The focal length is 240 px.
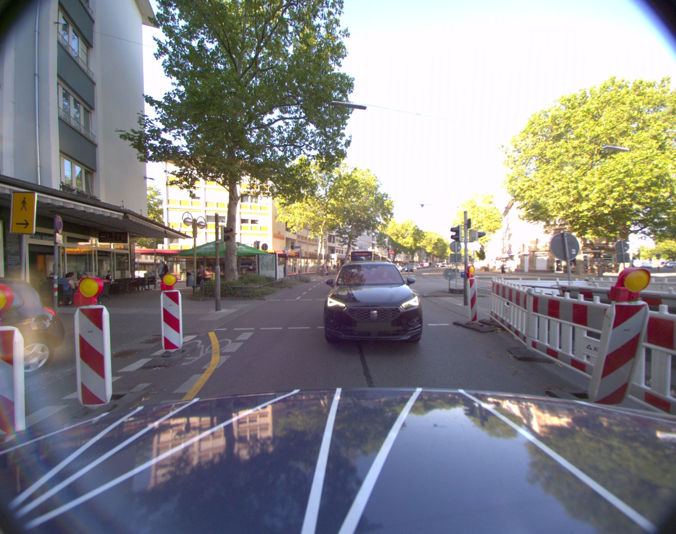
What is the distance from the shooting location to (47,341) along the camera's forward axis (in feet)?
11.9

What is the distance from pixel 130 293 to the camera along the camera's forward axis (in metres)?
14.3

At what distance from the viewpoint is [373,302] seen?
4.22m

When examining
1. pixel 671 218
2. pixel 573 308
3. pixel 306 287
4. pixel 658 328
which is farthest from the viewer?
pixel 671 218

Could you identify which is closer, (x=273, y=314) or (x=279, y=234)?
(x=273, y=314)

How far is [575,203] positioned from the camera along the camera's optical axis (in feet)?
84.1

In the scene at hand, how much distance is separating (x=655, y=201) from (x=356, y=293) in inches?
1384

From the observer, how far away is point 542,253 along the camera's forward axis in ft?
134

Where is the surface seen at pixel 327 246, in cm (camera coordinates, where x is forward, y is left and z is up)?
(5517, 270, 544)

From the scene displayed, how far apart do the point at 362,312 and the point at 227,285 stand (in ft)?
29.2

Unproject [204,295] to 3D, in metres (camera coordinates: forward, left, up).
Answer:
(11.07, 6.27, -1.18)

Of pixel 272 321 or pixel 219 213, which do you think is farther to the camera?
pixel 219 213

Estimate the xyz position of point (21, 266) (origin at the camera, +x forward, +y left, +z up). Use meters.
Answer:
(8.38, 11.22, 0.12)

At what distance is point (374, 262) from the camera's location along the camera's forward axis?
25013 millimetres

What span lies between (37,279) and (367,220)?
39.6m

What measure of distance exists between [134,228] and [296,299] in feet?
30.1

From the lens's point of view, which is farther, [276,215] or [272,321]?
[276,215]

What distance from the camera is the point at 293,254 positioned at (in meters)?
34.3

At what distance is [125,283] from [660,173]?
40539mm

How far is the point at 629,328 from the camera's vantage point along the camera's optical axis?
1.83 meters

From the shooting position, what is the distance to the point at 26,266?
337 inches

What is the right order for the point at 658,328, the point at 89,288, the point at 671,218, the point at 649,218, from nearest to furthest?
the point at 658,328 < the point at 89,288 < the point at 649,218 < the point at 671,218

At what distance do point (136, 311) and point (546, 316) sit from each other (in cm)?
1173
